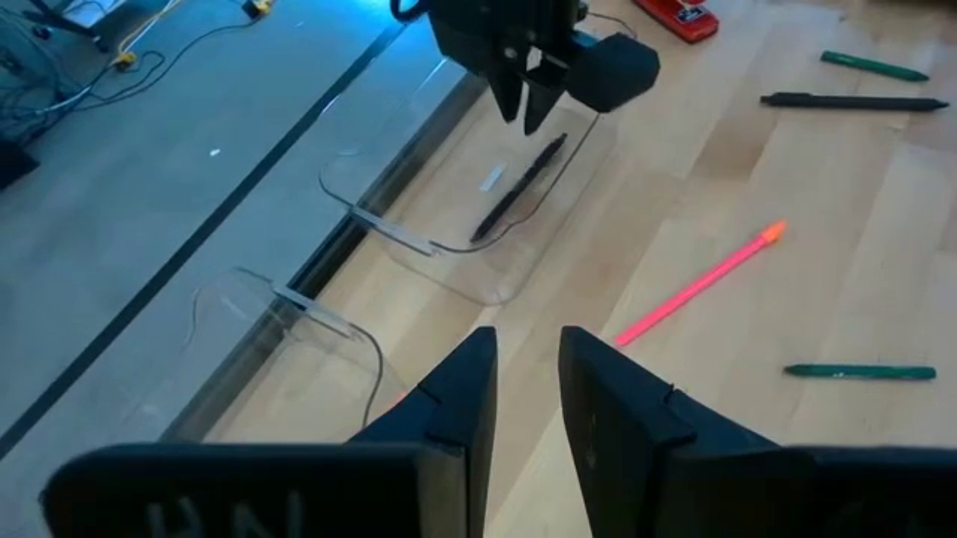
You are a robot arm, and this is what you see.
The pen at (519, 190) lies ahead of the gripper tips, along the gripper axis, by 0.372 m.
